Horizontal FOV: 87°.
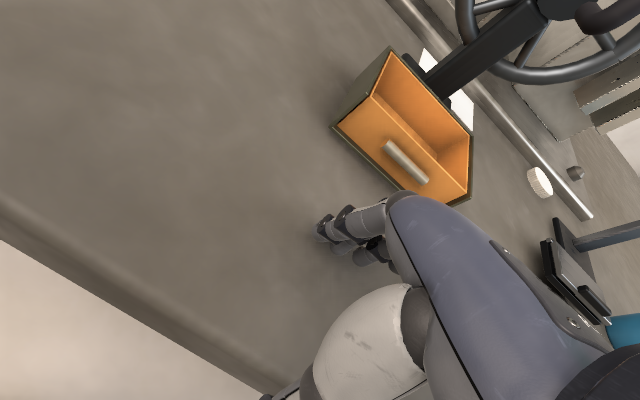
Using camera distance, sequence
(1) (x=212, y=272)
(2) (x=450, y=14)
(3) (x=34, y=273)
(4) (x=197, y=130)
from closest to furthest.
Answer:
(1) (x=212, y=272) < (4) (x=197, y=130) < (2) (x=450, y=14) < (3) (x=34, y=273)

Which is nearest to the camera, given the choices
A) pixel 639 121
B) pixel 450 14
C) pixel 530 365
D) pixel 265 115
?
pixel 530 365

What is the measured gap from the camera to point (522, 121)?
2.083 ft

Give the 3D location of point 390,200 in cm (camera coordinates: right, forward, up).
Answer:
(3.0, 14.5, 0.0)

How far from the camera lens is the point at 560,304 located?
3.26 inches

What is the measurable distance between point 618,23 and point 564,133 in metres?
0.595

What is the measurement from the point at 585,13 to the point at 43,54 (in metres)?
0.353

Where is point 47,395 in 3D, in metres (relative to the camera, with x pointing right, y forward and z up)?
(-0.540, 0.665, -0.387)

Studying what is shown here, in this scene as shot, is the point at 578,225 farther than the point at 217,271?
Yes

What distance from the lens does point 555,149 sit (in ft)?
2.314

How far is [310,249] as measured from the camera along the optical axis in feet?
0.764

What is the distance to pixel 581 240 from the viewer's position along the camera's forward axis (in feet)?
1.790

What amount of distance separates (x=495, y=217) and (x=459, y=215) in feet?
1.207

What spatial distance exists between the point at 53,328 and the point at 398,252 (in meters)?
0.878

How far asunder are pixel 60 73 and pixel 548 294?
0.777 feet

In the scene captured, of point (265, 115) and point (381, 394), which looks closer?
point (381, 394)

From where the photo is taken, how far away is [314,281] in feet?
0.734

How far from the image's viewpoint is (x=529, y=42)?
1.174 ft

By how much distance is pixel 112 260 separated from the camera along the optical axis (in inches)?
6.25

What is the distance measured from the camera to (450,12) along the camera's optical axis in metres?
0.564

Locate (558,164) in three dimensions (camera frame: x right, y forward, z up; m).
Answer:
(0.473, 0.666, 0.070)

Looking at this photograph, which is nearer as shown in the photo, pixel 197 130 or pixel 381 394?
pixel 381 394

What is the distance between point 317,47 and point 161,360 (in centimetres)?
80.2
